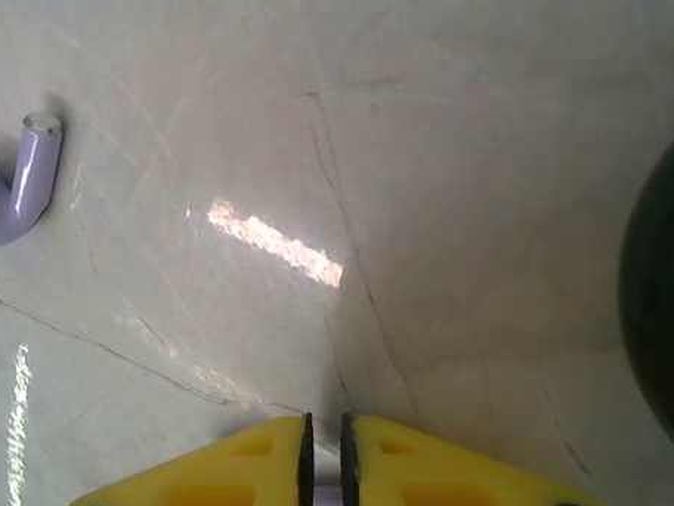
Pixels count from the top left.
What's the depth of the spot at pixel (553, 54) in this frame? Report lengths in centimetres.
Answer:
6.3 centimetres
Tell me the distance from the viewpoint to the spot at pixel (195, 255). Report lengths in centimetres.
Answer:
9.5 centimetres
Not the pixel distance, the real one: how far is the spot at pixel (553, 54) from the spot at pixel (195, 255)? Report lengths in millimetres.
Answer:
61 millimetres
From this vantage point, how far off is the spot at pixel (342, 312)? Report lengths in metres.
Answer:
0.087 metres
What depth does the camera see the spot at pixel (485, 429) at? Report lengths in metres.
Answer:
0.084 metres
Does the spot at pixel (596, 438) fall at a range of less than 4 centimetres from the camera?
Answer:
no
